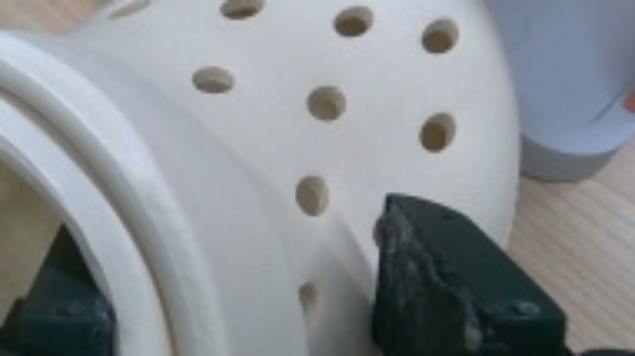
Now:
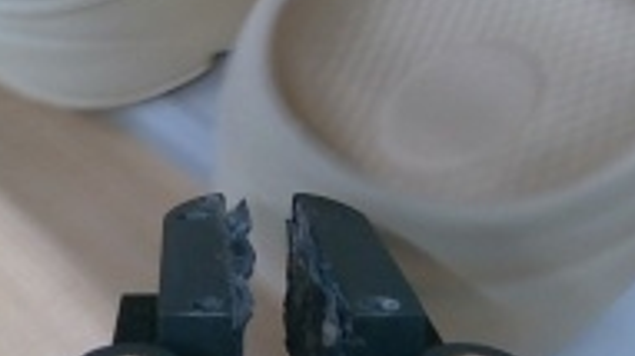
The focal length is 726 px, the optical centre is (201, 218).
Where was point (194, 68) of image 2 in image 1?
out of view
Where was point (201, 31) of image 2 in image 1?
out of view
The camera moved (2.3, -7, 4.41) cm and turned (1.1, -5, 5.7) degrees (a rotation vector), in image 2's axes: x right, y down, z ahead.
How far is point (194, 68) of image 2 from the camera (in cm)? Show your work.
In image 1: out of view, so can't triangulate
Depth ≈ 18.7 cm
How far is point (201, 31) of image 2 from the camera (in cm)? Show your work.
In image 1: out of view, so can't triangulate
Depth ≈ 17.9 cm
